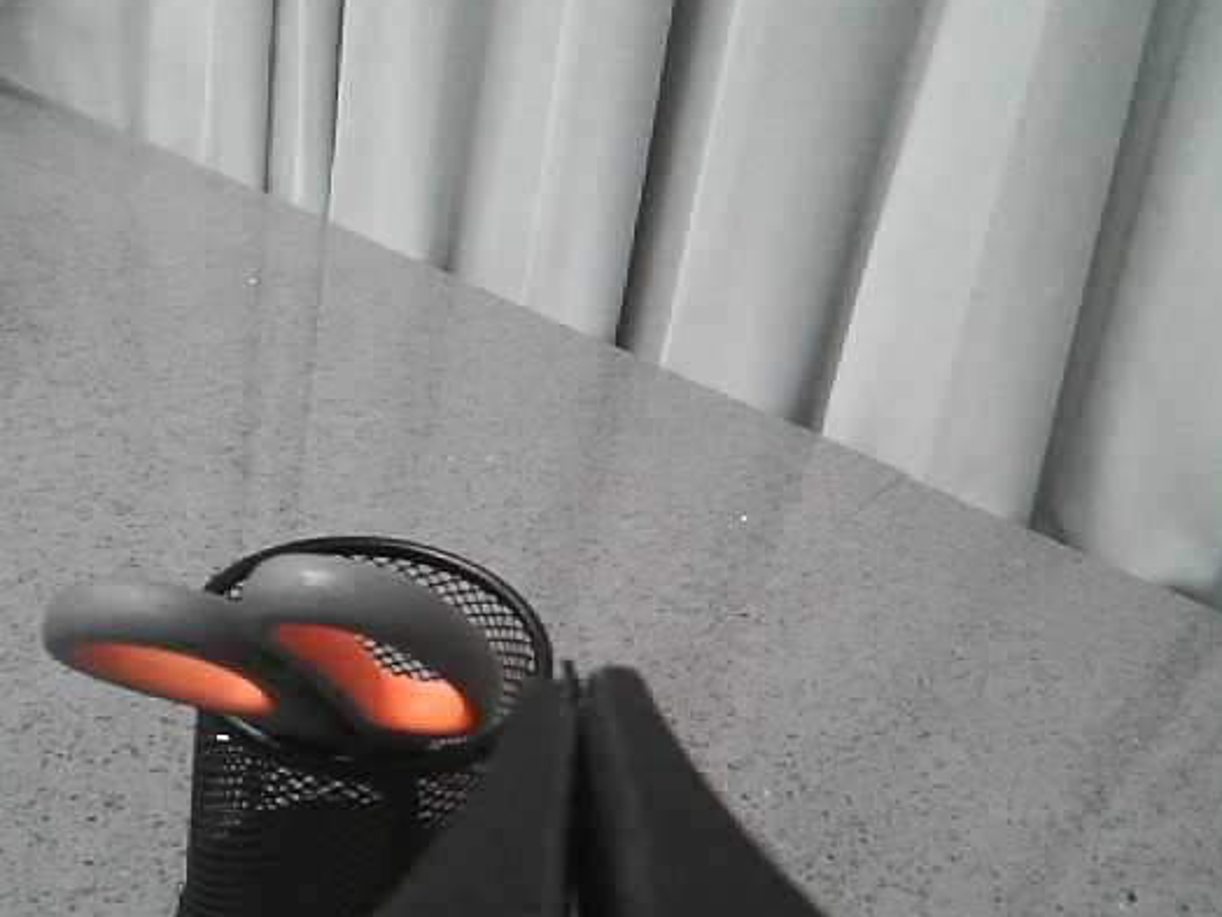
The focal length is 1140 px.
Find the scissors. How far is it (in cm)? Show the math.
Location: (281, 659)
Opposite edges: (69, 587), (498, 695)
Apparent span = √((498 − 69)² + (695 − 587)²) = 442 px
Actual span ≈ 7.6 cm
Distance = focal length × actual span / apparent span = 1140 × 7.6 / 442 = 19.6 cm
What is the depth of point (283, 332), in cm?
67.5
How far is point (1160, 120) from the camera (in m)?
0.599
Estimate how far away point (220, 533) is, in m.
0.474
